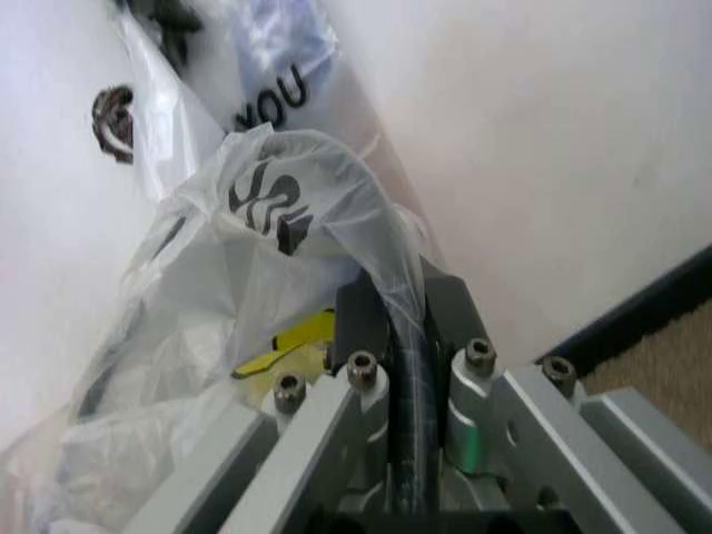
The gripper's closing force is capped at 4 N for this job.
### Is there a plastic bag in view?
Yes, there is.

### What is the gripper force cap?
The closing force is capped at 4 N.

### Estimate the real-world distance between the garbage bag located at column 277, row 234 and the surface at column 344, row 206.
Roughly 2.8 cm

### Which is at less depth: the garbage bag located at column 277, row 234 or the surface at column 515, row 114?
The garbage bag located at column 277, row 234

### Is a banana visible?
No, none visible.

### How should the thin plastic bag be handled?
Gently, to avoid tearing it.

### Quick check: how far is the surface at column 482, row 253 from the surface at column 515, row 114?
Roughly 11.9 cm

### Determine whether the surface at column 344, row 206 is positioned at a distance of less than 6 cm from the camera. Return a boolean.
False

